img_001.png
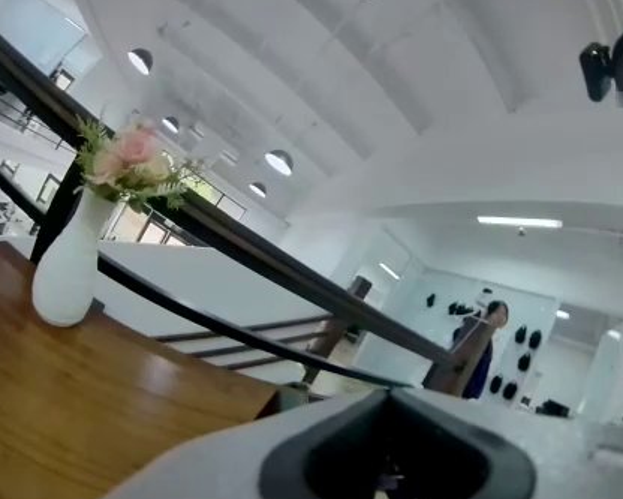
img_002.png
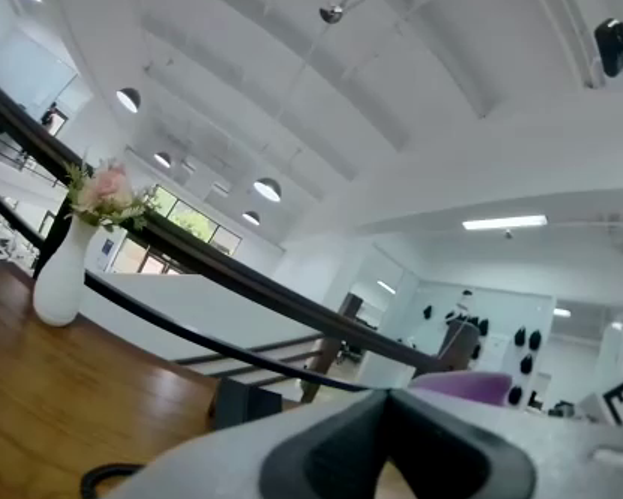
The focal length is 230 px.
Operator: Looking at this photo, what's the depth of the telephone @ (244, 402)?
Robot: Roughly 0.36 meters from the viewpoint.
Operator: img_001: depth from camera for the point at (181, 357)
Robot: It's about 0.49 meters away.
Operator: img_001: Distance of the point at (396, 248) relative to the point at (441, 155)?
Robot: 2.32 meters or so.
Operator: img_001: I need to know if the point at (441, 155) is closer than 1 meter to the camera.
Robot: no
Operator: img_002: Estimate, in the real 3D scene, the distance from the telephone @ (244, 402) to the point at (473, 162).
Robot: Approximately 2.58 meters.
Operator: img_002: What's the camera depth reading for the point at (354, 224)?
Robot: It's about 3.44 meters away.
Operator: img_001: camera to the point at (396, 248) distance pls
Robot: The camera is 4.49 meters from the point at (396, 248).
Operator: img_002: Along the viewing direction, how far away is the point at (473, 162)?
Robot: 1.86 meters from the camera.
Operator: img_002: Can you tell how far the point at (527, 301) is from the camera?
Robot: It's roughly 2.38 meters from the lens.
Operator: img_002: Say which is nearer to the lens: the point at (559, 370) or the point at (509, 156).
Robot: Should be the point at (509, 156).
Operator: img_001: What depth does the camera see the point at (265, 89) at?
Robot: Around 4.50 meters.
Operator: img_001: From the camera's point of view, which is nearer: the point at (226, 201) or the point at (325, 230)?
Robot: The point at (325, 230) is nearer.
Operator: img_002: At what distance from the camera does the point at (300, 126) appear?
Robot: Maybe 4.51 meters.
